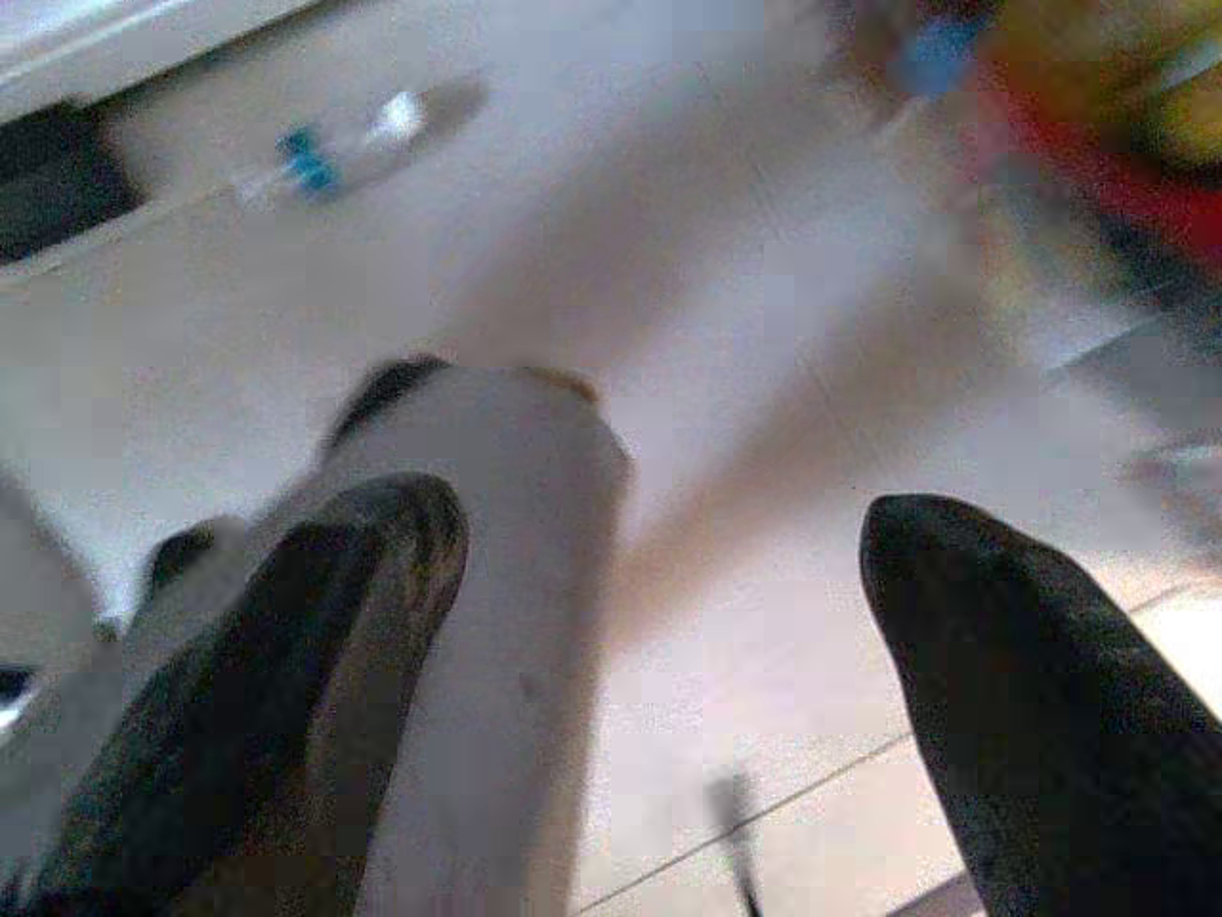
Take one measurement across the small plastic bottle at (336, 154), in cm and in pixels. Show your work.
True span ≈ 14.6 cm
Edges: (236, 189), (422, 126)
Apparent span = √((422 − 236)² + (189 − 126)²) = 196 px
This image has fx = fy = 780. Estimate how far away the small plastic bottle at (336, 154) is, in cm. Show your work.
Distance = focal length × true span ÷ apparent span = 780 × 14.6 ÷ 196 = 58.1 cm
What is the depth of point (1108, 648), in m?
0.07
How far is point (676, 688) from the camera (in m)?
0.59
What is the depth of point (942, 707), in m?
0.08
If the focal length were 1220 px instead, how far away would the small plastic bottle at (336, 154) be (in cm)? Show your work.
Distance = focal length × true span ÷ apparent span = 1220 × 14.6 ÷ 196 = 90.9 cm
